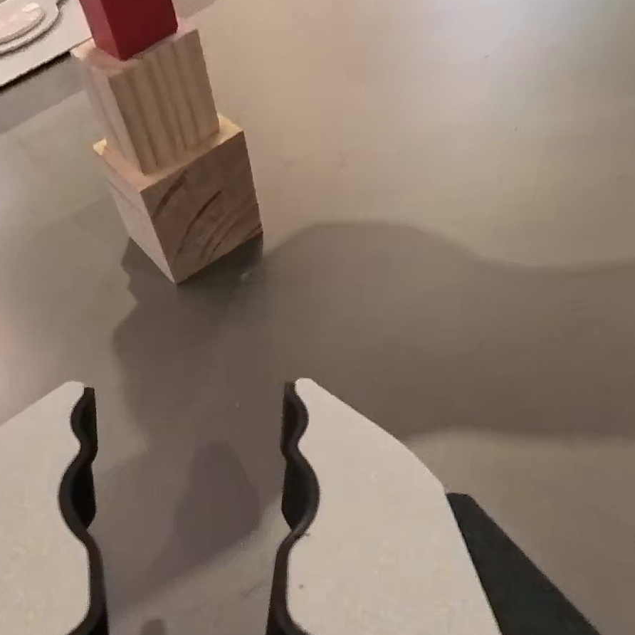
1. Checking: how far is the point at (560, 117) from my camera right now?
approx. 315 millimeters
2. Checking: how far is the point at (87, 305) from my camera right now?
approx. 265 millimeters
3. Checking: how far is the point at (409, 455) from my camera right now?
approx. 103 millimeters
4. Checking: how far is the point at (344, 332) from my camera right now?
approx. 238 millimeters
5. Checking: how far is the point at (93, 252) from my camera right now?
approx. 293 millimeters
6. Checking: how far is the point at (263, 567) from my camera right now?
approx. 172 millimeters
